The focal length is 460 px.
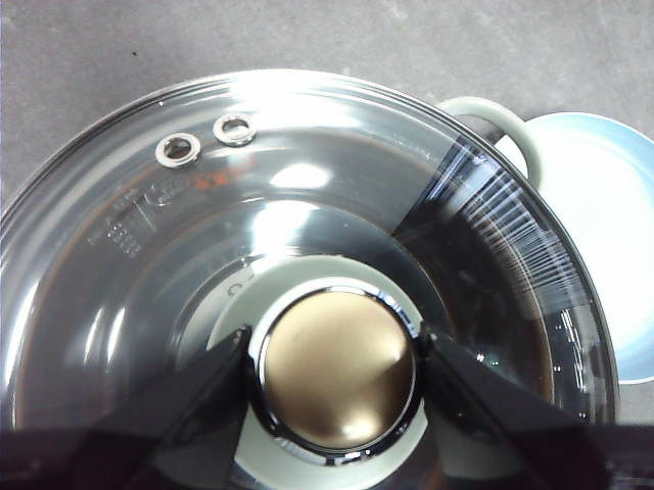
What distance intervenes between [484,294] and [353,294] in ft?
0.294

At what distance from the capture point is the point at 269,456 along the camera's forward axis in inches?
4.63

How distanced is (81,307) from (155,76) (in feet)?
0.752

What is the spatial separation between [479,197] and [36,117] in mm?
298

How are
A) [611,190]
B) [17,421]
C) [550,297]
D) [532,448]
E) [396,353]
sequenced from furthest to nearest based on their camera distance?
[611,190], [550,297], [17,421], [396,353], [532,448]

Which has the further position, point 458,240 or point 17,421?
point 458,240

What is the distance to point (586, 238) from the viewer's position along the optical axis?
0.354 metres

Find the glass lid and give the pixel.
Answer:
(308, 204)

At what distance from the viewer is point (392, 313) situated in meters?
0.114

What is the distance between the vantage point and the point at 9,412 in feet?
0.477

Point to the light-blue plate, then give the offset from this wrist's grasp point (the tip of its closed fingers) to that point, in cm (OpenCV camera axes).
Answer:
(602, 224), offset (20.6, -4.3, 22.6)

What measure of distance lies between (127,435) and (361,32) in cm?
36.3

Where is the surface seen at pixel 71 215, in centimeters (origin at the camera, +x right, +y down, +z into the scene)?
(-9.0, -1.0, 15.9)

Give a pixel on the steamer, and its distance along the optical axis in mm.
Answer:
[518, 131], 233 mm

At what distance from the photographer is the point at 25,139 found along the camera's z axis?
310 mm

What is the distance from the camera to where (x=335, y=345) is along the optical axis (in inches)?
4.36

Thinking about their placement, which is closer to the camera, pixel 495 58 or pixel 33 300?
pixel 33 300

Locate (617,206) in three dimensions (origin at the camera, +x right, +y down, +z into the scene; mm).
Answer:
(221, -30, 364)

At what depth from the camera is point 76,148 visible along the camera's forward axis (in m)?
0.162

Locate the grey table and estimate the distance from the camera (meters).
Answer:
(308, 40), 0.361 meters

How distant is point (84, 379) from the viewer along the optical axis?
0.158m
